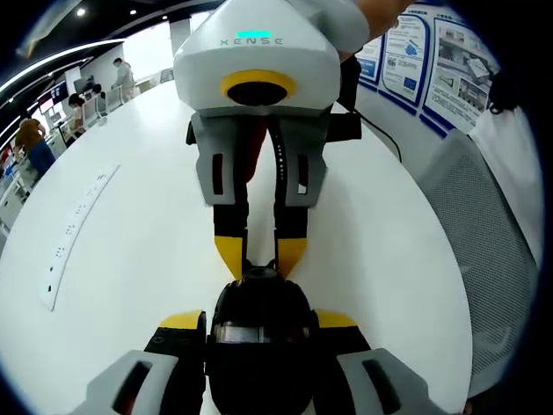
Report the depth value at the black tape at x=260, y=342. 2.2 inches
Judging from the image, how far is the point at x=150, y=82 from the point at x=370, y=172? 194.2 inches
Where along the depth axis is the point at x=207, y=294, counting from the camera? 5.4 inches
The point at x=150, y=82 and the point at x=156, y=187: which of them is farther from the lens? the point at x=150, y=82
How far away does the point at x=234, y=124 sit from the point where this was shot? 4.3 inches
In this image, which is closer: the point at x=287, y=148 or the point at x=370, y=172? the point at x=287, y=148
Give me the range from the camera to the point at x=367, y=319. 5.2 inches
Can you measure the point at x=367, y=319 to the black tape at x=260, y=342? 4.9 inches
